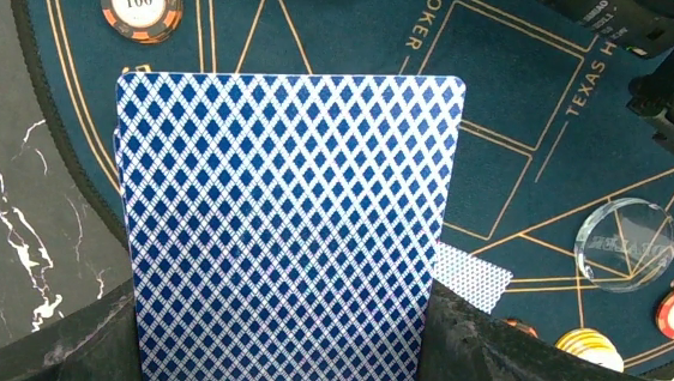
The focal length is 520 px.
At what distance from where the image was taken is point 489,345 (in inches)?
3.38

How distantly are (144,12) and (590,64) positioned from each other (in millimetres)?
254

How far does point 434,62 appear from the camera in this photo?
30.4 cm

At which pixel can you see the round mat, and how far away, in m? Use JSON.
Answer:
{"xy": [541, 115], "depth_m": 0.322}

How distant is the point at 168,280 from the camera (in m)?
0.10

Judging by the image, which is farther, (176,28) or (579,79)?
(579,79)

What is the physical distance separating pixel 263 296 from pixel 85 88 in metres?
0.23

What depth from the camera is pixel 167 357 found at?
0.349 feet

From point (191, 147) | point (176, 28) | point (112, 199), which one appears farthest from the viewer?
point (112, 199)

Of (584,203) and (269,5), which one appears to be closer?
(269,5)

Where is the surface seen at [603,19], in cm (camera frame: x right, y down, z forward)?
(10.1, -6.5, 20.6)

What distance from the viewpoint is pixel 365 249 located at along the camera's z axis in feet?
0.35

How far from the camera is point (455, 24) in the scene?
298mm

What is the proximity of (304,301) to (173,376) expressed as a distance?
0.03 meters

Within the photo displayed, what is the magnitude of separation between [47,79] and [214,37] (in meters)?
0.10

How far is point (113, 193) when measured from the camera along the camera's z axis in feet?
0.99

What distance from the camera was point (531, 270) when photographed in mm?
352

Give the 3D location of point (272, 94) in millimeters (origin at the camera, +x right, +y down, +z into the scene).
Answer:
(-11, -17, 91)

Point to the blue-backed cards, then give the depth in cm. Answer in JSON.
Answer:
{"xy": [289, 272], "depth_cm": 10.4}
